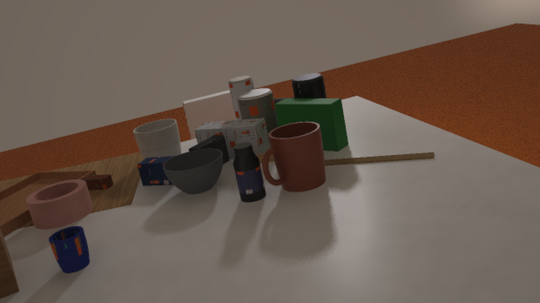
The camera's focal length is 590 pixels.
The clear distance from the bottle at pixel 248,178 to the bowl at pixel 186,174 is 5.8 cm.
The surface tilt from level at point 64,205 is 90°.
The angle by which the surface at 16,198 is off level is 0°.
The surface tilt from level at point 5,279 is 90°.
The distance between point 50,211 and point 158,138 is 27.8 cm.
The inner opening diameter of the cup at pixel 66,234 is 3.9 cm.
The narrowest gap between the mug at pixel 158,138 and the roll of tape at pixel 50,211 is 17.0 cm.
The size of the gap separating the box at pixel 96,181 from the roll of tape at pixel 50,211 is 5.9 cm.
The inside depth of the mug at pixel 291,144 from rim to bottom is 8.8 cm.
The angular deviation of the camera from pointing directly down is 72°.
